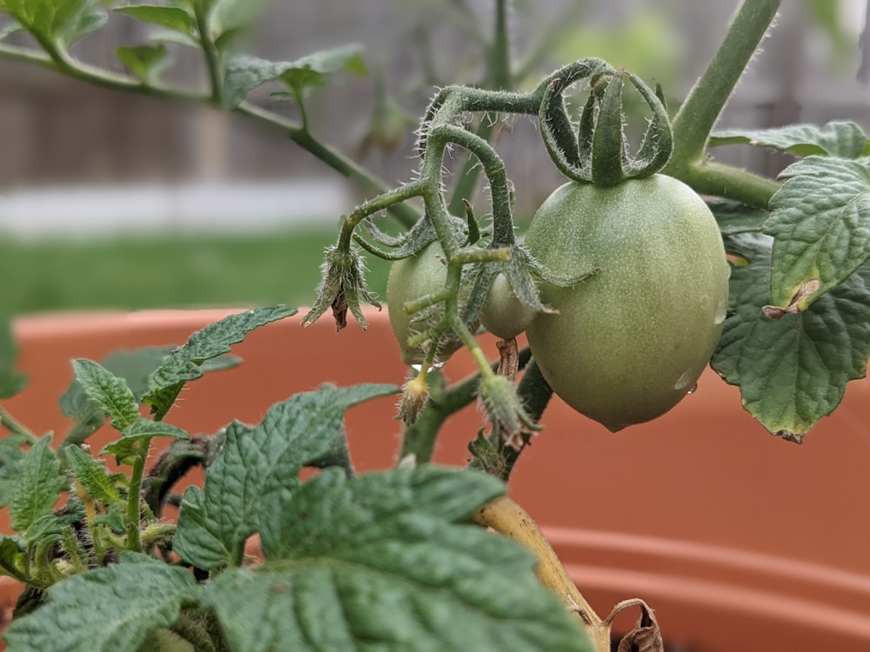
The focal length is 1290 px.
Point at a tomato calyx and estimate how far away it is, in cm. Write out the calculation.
Location: (603, 128)
Edge pixels: (544, 95), (665, 163)
Size in the image = sqrt((665 - 544)^2 + (163 - 95)^2) = 139 px
Real size: about 3.0 cm
Depth = focal length * real size / size in the image = 1290 * 3.0 / 139 = 27.8 cm
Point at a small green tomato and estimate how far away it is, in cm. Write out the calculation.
Location: (413, 289)
Edge pixels: (418, 252), (418, 363)
Size in the image = 363 - 252 = 111 px
Real size: about 2.4 cm
Depth = focal length * real size / size in the image = 1290 * 2.4 / 111 = 27.9 cm
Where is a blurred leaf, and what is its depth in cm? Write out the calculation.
Location: (288, 73)
Edge pixels: (224, 83), (363, 61)
Size in the image = sqrt((363 - 224)^2 + (83 - 61)^2) = 141 px
Real size: about 3.8 cm
Depth = focal length * real size / size in the image = 1290 * 3.8 / 141 = 34.8 cm
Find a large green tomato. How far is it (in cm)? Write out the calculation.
Location: (628, 296)
Edge pixels: (616, 430), (635, 180)
Size in the image = sqrt((635 - 616)^2 + (430 - 180)^2) = 251 px
Real size: about 5.4 cm
Depth = focal length * real size / size in the image = 1290 * 5.4 / 251 = 27.8 cm
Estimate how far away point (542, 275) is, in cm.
27.4
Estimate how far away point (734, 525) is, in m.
0.454
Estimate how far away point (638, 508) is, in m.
0.464
